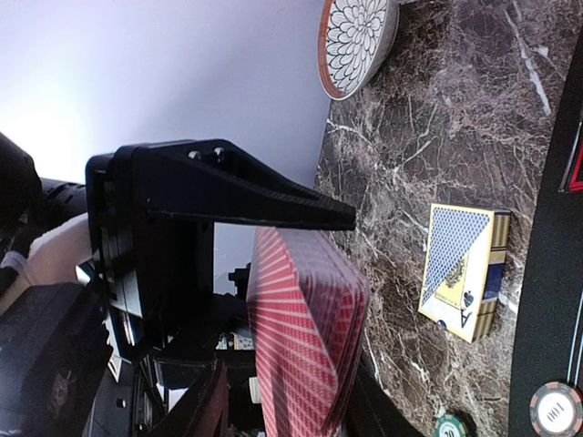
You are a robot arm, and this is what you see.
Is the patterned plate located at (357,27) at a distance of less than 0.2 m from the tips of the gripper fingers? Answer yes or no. no
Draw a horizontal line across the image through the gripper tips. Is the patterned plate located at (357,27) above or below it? above
